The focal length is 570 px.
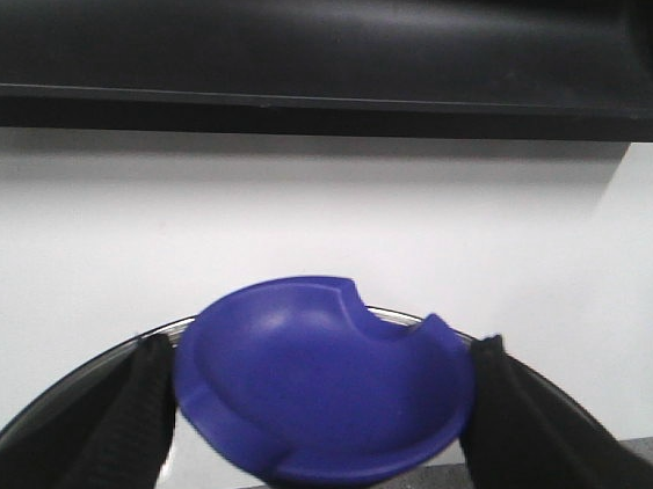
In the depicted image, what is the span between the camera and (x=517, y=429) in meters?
0.089

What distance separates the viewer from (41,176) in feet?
1.207

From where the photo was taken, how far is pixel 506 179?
0.449 meters

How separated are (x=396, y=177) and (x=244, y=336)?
1.042 feet

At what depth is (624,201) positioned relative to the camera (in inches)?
18.78

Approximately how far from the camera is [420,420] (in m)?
0.111

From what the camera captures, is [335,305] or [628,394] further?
[628,394]

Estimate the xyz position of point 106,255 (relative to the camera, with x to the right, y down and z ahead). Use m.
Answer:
(-0.151, 0.007, 0.393)

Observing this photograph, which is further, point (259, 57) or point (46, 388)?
point (46, 388)

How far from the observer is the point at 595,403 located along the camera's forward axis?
539 mm

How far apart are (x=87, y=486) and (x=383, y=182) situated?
0.371 metres

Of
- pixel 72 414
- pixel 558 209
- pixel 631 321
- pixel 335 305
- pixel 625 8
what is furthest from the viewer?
pixel 631 321

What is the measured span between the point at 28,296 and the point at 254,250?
154 millimetres

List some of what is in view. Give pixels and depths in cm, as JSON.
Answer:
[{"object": "blue knob", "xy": [324, 395], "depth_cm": 12.0}]

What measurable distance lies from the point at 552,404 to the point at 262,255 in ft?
1.117

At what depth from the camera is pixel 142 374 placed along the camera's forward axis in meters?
0.091

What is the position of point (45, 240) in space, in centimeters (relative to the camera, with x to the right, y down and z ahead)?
(-18.6, -0.3, 38.1)

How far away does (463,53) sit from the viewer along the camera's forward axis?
1.235 feet
